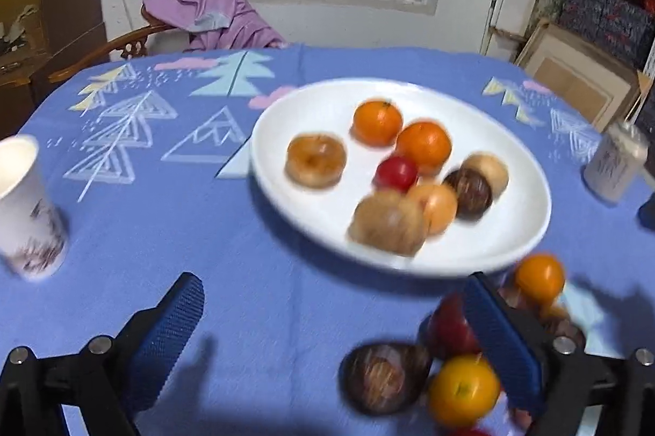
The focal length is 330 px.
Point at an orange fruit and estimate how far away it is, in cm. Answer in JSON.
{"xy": [377, 122], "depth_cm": 28.6}
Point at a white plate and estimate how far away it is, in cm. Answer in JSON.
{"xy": [511, 229], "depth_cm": 23.3}
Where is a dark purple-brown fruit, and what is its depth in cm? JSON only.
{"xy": [472, 189], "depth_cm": 23.1}
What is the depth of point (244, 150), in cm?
29.3
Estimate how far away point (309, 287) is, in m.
0.20
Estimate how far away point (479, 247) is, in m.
0.22
